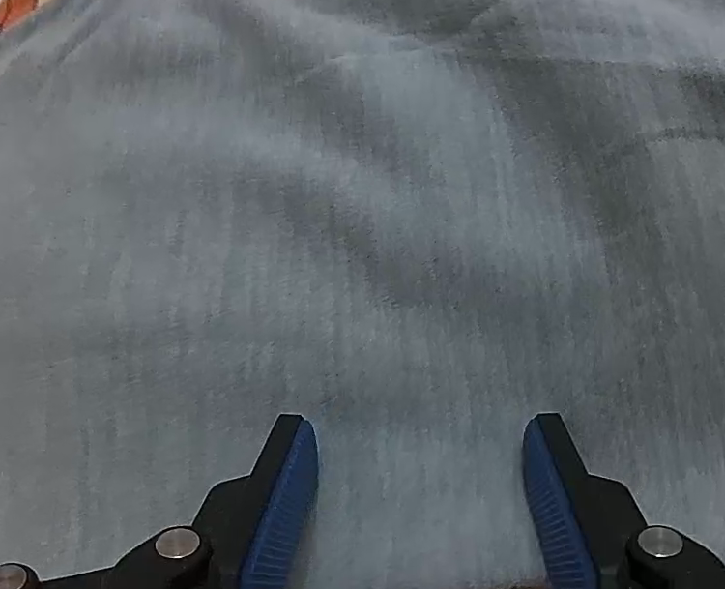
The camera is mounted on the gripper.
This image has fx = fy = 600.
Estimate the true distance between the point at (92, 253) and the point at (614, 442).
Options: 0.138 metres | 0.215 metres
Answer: 0.138 metres
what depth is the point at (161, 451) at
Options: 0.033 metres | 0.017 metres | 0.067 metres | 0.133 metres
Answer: 0.133 metres
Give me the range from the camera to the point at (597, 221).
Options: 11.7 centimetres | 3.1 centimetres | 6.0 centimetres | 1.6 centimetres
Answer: 11.7 centimetres
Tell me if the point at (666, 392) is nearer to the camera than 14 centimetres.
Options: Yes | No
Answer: Yes
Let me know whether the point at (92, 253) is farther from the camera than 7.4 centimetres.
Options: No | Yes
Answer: Yes
